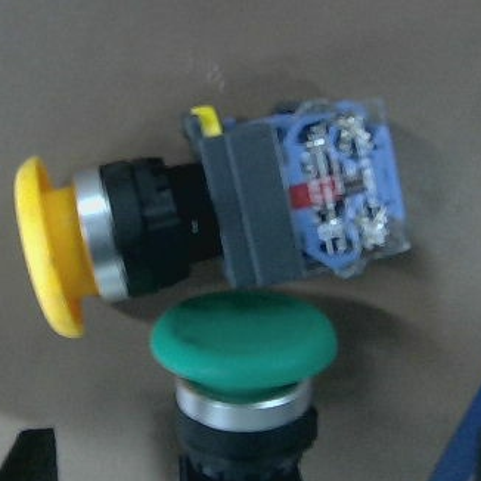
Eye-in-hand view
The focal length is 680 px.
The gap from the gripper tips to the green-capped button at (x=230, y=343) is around 4.0cm.
